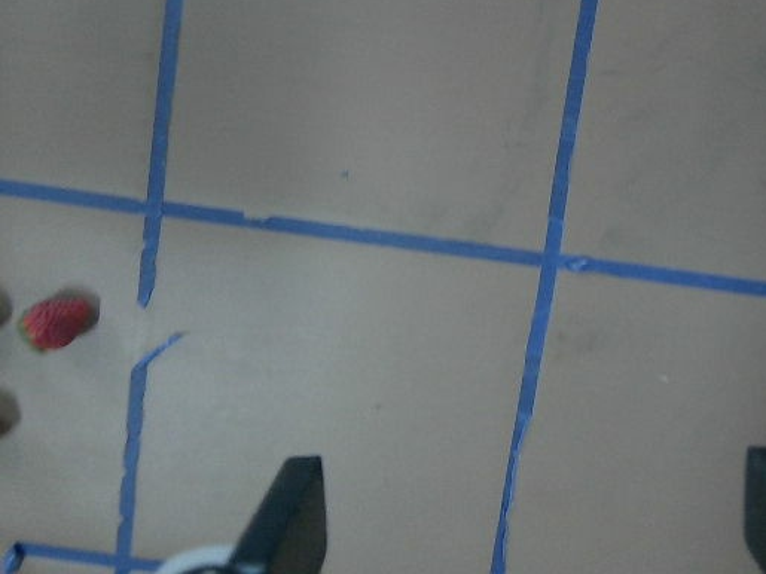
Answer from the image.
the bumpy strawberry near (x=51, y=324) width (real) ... 3 centimeters
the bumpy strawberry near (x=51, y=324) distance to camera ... 40 centimeters
